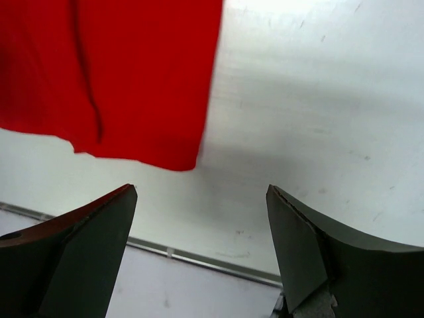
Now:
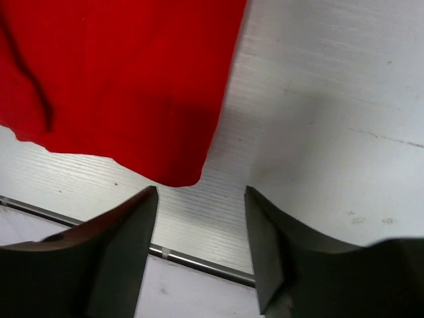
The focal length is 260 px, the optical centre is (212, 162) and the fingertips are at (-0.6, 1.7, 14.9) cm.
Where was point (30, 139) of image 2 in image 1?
[85, 151]
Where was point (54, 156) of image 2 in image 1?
[96, 169]
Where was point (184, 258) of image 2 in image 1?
[186, 258]
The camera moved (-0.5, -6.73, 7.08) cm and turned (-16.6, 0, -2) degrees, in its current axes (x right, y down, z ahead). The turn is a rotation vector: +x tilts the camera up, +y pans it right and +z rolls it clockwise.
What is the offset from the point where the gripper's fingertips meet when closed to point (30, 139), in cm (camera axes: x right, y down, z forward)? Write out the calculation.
In image 1: (85, 151)
Lens distortion: small
Without the rotation = (85, 151) rotated by (16.6, 0, 2) degrees = (79, 68)
Disparity in y = 68 - 139 = -71 px
Pixels from centre = 68 - 162 = -94 px
Depth = (focal length · move down - pixels from centre · move ahead) / disparity = (260 · (-6.73) - (-94) · 7.08) / (-71) = (-1749.8 - (-665.52)) / (-71) = -1084.28 / (-71) = 15.3 cm
Right of the camera = (x - centre x) · depth / focal length = (30 - 212) · 15.3 / 260 = -10.7 cm
Down from the camera = (y - centre y) · depth / focal length = (139 - 162) · 15.3 / 260 = -1.4 cm
From the fingertips = (right, down, depth) - fingertips = (-10.7, -1.4, 15.3) - (-0.6, 1.7, 14.9) = (-10.1, -3.1, 0.4) cm
Between the fingers? no
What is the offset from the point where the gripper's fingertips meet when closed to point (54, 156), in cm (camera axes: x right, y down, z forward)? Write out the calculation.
In image 1: (96, 169)
Lens distortion: small
Without the rotation = (96, 169) rotated by (16.6, 0, 2) degrees = (93, 88)
Disparity in y = 88 - 156 = -68 px
Pixels from centre = 88 - 162 = -74 px
Depth = (focal length · move down - pixels from centre · move ahead) / disparity = (260 · (-6.73) - (-74) · 7.08) / (-68) = (-1749.8 - (-523.92)) / (-68) = -1225.88 / (-68) = 18.0 cm
Right of the camera = (x - centre x) · depth / focal length = (54 - 212) · 18.0 / 260 = -10.9 cm
Down from the camera = (y - centre y) · depth / focal length = (156 - 162) · 18.0 / 260 = -0.4 cm
From the fingertips = (right, down, depth) - fingertips = (-10.9, -0.4, 18.0) - (-0.6, 1.7, 14.9) = (-10.3, -2.1, 3.1) cm
Between the fingers? no
